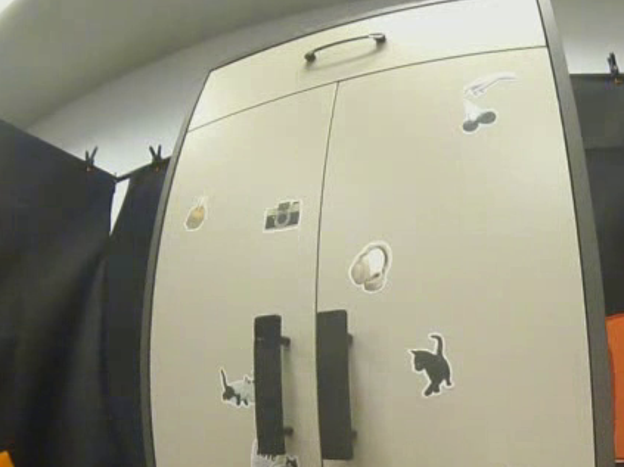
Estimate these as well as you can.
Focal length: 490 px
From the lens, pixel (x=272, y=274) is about 507 millimeters away.
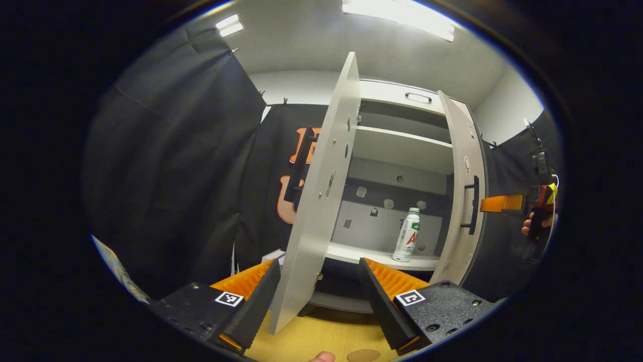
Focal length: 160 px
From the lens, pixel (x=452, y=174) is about 549 millimeters away.
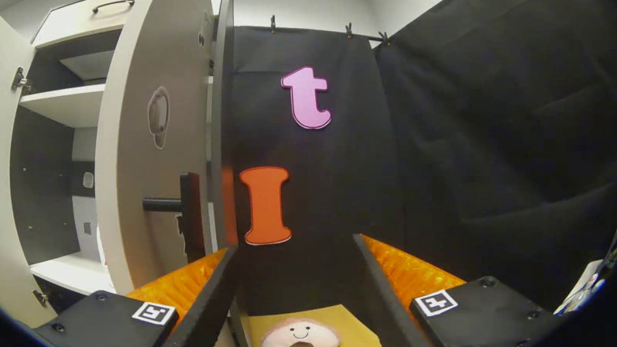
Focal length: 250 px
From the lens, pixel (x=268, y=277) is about 824 millimeters away.
